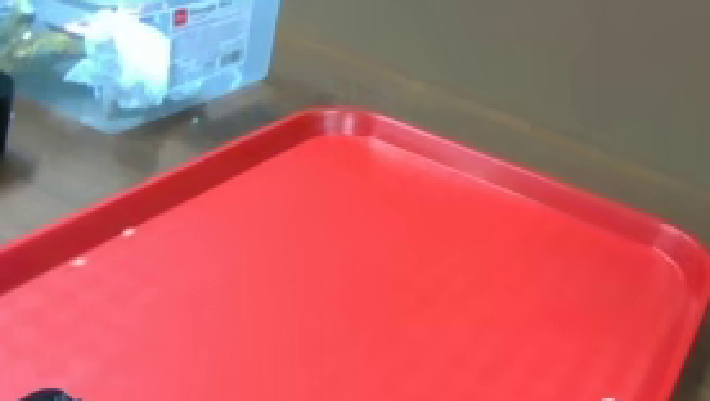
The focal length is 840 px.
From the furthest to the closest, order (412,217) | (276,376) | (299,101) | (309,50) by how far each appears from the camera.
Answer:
(309,50)
(299,101)
(412,217)
(276,376)

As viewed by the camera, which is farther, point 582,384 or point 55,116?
point 55,116

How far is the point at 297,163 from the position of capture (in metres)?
0.561

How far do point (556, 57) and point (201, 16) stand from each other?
0.269m

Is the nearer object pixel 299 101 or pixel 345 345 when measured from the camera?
pixel 345 345

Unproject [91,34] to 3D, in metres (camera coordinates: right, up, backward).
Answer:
(-0.155, 0.101, -0.522)

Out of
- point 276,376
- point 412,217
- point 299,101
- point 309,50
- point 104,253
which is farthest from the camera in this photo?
point 309,50

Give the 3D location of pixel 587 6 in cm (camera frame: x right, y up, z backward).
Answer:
(17.7, 14.7, -60.8)

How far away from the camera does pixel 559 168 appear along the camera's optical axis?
603 mm

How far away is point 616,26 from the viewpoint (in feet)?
1.968

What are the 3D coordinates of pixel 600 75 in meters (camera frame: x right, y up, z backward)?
(0.191, 0.096, -0.622)

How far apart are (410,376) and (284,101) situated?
307 mm

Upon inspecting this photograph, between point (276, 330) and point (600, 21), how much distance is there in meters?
0.353

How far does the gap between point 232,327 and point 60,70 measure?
0.241m

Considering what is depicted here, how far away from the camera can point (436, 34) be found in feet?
2.278

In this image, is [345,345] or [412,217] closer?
[345,345]

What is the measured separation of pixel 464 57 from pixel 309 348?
356mm

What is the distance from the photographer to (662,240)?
1.669 ft

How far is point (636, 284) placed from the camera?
475 mm

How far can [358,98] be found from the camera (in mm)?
667

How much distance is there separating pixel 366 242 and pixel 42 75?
248 millimetres

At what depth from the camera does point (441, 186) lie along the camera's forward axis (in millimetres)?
552

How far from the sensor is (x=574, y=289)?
466 millimetres
